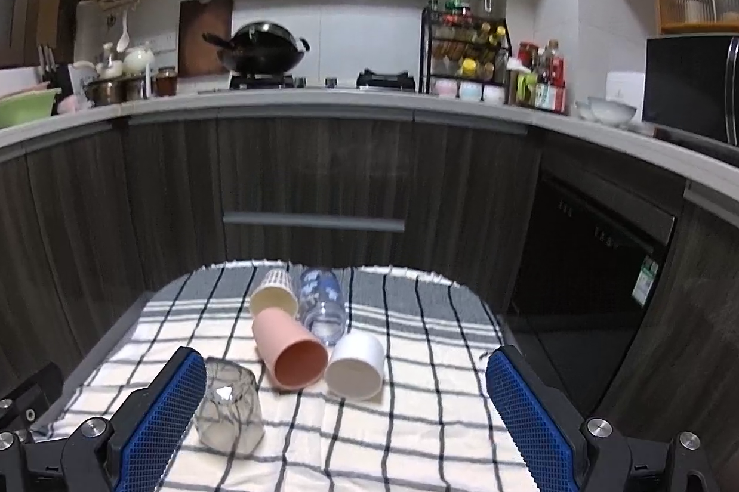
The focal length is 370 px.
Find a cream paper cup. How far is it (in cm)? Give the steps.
Location: (275, 291)
Edge pixels: (253, 292), (294, 293)
Size in the image = sqrt((294 - 253)**2 + (293 - 292)**2) = 41 px
Real size ~ 6.0 cm
Depth = focal length * real size / size in the image = 370 * 6.0 / 41 = 54.1 cm
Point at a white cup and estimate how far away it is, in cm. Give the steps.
Location: (355, 370)
Edge pixels: (330, 356), (383, 374)
Size in the image = sqrt((383 - 330)**2 + (374 - 356)**2) = 56 px
Real size ~ 6.2 cm
Depth = focal length * real size / size in the image = 370 * 6.2 / 56 = 41.0 cm
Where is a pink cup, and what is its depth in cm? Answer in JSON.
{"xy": [295, 356], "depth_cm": 43.7}
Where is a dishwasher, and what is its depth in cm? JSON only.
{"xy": [597, 240], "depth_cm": 67.1}
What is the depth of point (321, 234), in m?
1.147
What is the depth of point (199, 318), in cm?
54.4
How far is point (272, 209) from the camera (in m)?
1.126
